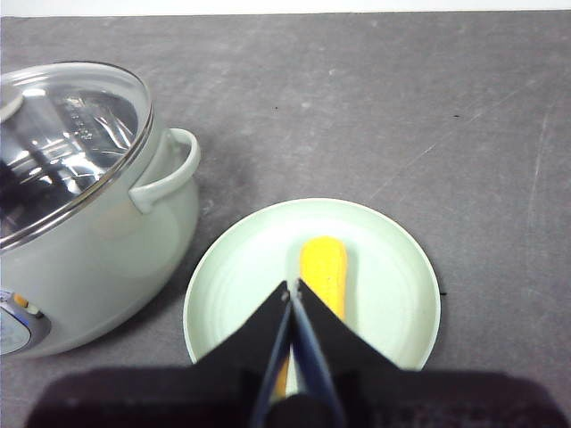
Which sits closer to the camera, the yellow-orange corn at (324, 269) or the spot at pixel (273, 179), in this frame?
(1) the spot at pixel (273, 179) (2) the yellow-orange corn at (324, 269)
2
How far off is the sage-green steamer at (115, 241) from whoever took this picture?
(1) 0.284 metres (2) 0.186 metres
1
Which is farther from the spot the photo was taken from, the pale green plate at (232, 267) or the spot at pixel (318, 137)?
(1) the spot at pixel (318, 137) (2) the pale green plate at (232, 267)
1
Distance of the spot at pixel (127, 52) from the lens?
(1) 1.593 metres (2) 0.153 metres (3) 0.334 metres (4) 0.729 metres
4
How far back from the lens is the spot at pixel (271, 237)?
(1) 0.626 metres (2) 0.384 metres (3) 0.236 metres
2
